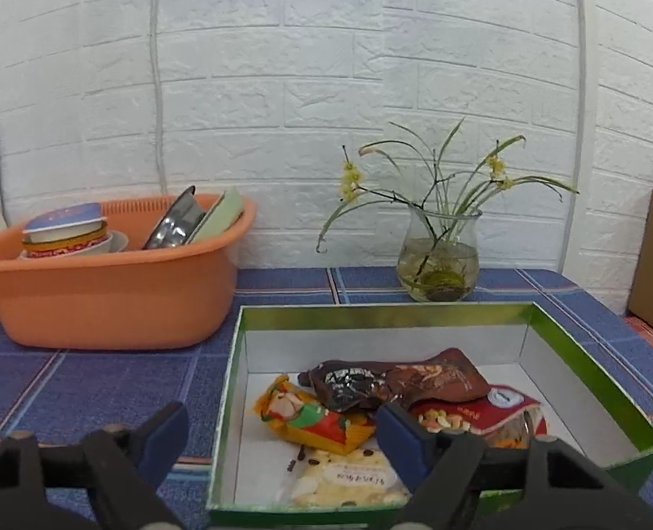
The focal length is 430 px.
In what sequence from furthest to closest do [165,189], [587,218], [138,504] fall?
1. [587,218]
2. [165,189]
3. [138,504]

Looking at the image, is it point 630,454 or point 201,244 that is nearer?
point 630,454

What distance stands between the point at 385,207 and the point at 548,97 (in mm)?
337

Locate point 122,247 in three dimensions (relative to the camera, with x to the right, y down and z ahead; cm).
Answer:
(-25.4, -2.6, 49.2)

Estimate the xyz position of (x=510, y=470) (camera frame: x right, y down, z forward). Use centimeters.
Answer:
(4.4, 4.6, 8.4)

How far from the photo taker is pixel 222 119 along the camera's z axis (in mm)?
567

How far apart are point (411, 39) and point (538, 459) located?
0.602 meters

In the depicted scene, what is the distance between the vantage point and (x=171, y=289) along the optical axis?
368mm

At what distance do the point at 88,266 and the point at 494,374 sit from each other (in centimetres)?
38.9

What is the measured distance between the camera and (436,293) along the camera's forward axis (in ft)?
1.724

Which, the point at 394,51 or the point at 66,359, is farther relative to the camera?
the point at 394,51

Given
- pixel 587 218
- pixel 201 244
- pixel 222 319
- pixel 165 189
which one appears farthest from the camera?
pixel 587 218

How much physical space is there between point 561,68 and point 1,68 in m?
0.902

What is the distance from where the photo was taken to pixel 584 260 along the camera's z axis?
69.4cm

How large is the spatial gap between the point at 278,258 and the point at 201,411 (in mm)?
347

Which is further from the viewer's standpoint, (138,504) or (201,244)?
(201,244)

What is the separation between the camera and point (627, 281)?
0.720 metres

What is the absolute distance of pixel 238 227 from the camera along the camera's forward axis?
0.406 metres

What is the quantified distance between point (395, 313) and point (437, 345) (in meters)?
0.055

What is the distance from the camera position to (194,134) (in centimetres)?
57.0

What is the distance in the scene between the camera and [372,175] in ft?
2.015

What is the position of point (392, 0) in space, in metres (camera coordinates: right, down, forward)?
(0.102, -0.383, 0.525)

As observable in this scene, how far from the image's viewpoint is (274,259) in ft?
2.121
